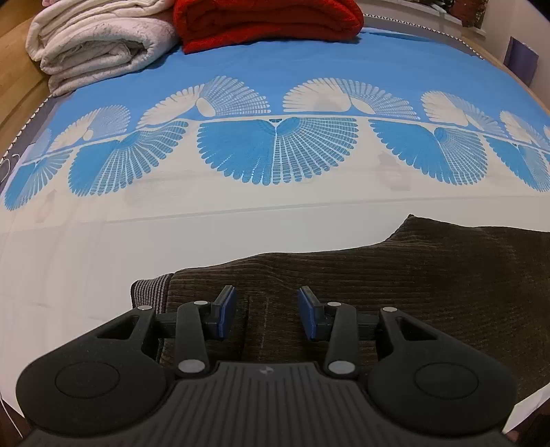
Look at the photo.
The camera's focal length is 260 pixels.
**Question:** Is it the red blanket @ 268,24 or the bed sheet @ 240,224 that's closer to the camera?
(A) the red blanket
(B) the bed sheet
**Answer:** (B)

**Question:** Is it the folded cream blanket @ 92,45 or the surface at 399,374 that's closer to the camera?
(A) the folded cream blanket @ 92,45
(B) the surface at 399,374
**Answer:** (B)

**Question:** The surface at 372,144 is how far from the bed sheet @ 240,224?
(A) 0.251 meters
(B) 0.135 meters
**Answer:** (A)

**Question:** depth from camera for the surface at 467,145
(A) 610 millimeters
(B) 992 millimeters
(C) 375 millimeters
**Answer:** (C)

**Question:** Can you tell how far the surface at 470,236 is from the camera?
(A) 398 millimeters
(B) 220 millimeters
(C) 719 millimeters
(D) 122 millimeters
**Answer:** (B)

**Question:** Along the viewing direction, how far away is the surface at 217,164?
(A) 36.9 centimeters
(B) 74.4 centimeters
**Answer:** (A)

